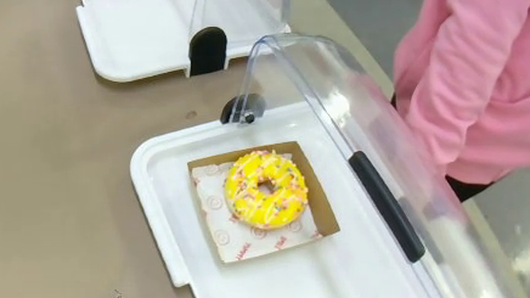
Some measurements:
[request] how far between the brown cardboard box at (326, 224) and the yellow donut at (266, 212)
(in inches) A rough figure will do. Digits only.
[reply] 3
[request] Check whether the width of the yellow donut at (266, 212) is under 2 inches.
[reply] nope
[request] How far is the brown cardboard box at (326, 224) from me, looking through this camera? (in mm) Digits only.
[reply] 492
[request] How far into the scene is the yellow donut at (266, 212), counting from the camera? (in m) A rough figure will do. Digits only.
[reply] 0.48
